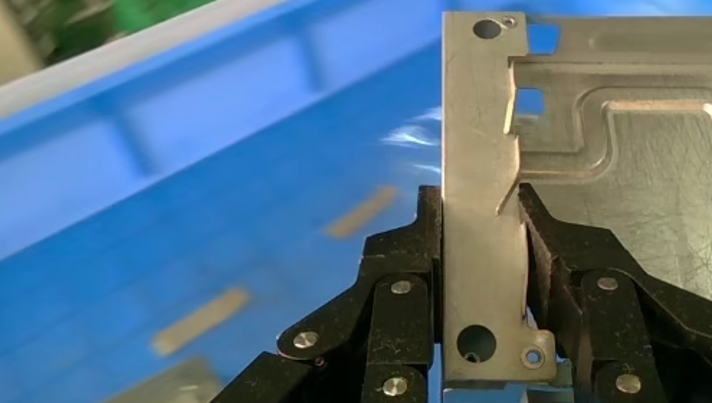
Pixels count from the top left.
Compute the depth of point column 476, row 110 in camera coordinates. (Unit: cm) about 17.2 cm
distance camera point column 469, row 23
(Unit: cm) about 18.5 cm
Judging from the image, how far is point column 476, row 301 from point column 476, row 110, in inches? about 2.2 in
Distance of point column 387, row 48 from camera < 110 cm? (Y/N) Y
